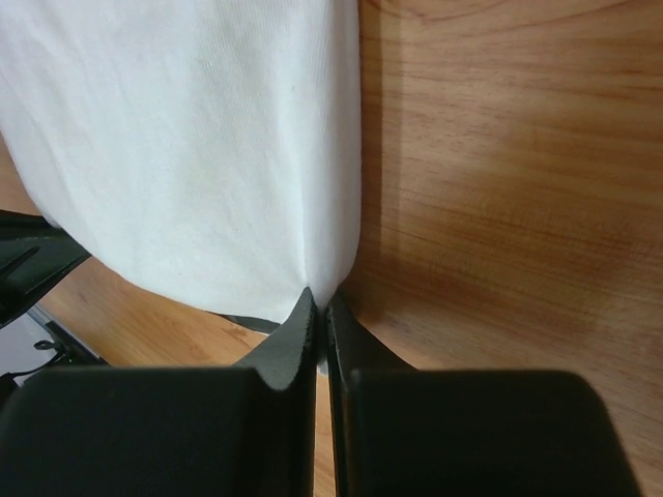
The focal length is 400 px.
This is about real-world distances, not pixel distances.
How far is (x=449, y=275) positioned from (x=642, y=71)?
6.3cm

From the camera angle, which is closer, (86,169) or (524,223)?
(524,223)

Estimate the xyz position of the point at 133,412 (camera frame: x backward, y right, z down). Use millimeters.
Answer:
(-32, -16, 13)

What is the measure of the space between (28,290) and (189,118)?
19.4 cm

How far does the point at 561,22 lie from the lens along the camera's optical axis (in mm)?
73

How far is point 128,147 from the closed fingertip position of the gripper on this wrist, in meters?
0.110

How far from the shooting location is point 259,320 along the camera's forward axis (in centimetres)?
17.8

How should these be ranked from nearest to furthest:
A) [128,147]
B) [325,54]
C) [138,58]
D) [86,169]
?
[325,54] < [138,58] < [128,147] < [86,169]

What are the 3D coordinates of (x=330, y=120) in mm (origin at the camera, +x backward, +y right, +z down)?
(-106, 1, -33)

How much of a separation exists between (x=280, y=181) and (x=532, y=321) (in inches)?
3.31

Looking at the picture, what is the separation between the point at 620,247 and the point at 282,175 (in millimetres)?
91

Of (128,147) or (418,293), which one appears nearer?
(418,293)

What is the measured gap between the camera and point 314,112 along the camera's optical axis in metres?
0.107

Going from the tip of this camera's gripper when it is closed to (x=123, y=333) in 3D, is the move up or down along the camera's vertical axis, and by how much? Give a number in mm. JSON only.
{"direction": "down", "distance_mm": 60}

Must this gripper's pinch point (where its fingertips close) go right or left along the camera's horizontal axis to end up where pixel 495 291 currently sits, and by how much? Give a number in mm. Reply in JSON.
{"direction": "right", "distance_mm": 46}

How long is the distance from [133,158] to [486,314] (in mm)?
156

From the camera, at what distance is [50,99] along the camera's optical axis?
20.0 cm

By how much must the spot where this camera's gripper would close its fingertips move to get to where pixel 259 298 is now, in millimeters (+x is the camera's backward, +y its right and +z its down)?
(-14, -26, 1)

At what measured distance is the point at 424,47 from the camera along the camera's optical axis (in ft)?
0.293

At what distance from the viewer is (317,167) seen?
11.3 cm

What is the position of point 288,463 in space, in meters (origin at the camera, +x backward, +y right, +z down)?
(-0.057, -0.006, 0.031)

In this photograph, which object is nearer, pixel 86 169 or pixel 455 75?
pixel 455 75

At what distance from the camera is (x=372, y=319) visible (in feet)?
0.470

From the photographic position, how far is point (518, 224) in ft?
0.312

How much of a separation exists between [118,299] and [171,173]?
8.10 inches

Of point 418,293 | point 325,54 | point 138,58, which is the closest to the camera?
point 325,54

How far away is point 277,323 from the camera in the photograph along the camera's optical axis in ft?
0.561
